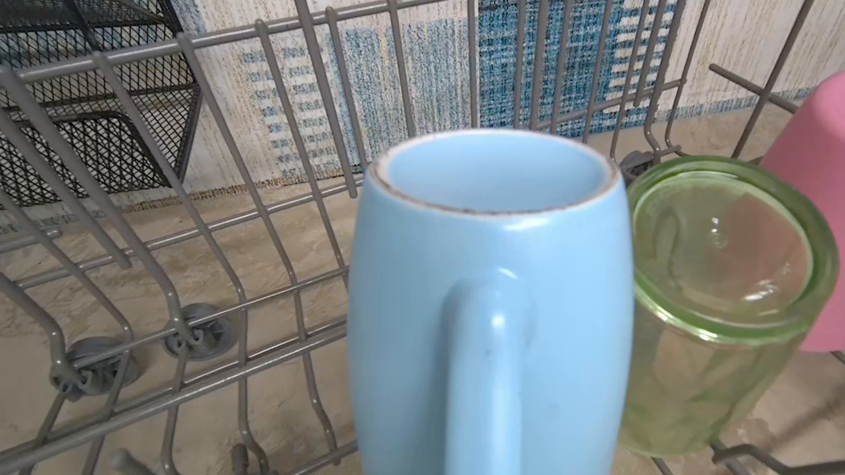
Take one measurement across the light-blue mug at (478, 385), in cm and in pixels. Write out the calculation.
Actual size: about 6.2 cm
Opposite edges: (351, 381), (624, 391)
Size in the image = sqrt((624 - 351)^2 + (391 - 381)^2) = 273 px
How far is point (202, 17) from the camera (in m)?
0.313
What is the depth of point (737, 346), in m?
0.113
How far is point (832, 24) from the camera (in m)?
0.471
